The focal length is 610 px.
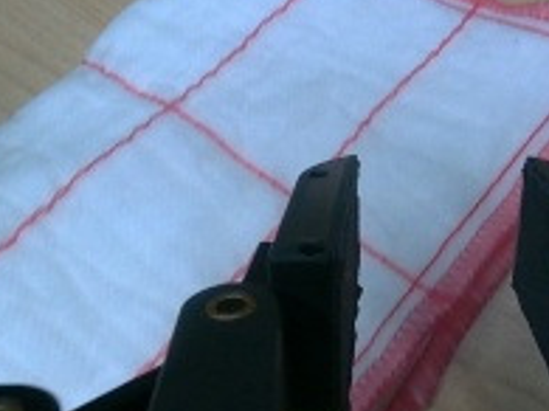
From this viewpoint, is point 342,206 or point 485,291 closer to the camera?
point 342,206

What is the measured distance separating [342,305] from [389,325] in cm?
6.4

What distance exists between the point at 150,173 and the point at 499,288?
9.3 centimetres

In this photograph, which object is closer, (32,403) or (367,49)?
(32,403)

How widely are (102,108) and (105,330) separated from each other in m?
0.062

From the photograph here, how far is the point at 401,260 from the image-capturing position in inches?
5.68

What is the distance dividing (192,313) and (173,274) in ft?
0.257

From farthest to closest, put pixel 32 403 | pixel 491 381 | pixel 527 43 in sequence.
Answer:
1. pixel 527 43
2. pixel 491 381
3. pixel 32 403

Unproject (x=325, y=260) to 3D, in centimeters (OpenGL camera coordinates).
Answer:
(0.6, -0.7, -7.5)

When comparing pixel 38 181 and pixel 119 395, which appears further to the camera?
pixel 38 181

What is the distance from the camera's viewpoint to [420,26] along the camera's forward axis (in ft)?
0.573

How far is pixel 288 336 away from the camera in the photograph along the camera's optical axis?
0.258 ft

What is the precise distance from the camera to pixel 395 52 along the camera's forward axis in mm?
172

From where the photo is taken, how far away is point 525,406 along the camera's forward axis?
131 mm

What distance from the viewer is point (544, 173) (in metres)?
0.081

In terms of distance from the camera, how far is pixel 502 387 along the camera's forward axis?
0.441 ft

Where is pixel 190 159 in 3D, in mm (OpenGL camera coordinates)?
(-21, 12, -165)

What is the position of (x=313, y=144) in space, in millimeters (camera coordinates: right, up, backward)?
(11, 16, -163)

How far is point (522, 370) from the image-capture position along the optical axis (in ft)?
0.443

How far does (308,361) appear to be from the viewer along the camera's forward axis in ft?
0.261

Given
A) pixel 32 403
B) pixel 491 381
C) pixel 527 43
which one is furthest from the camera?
pixel 527 43

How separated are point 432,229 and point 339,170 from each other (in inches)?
2.24

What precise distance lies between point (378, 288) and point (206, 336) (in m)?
0.079
